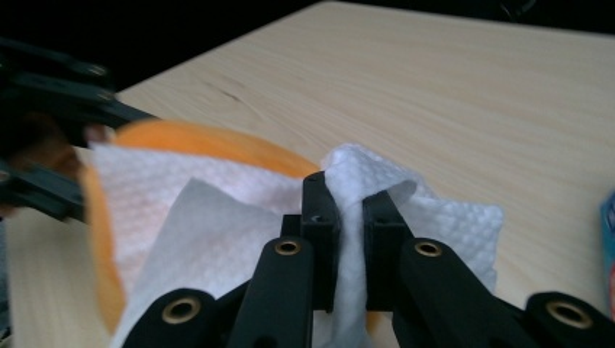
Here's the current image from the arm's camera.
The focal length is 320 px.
Between the wipe at column 358, row 218 and the point at column 582, row 177, what's the distance? In cm, please. Just the number.
=> 22.5
Guess how far the wipe at column 358, row 218 is from the lens. In cm, please. Just the number.
=> 8.5
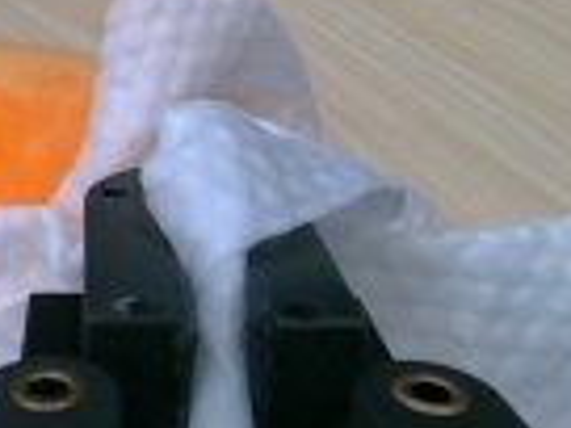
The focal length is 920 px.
Between the point at column 283, row 274 and the point at column 279, row 341, what's the distance? In cm, please. Just the number.
=> 0.9
Guess how far the point at column 279, row 341 is from the lens. In cm, please. Just the number.
=> 7.5
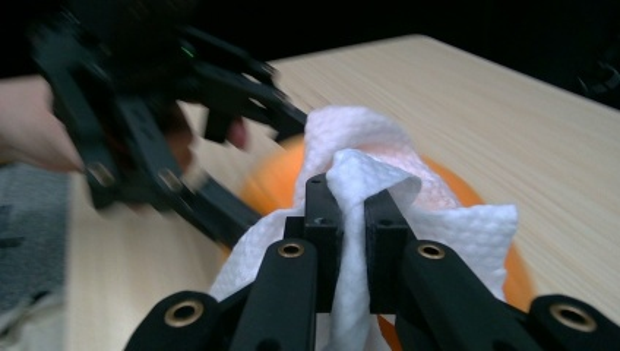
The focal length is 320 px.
Between the crumpled white wipe at column 366, row 168 and the point at column 27, row 293, what's the distance? In cm, please. Just the number.
=> 123.0
Guess how far the crumpled white wipe at column 366, row 168 is from the lens. In cm, please. Just the number.
=> 9.3
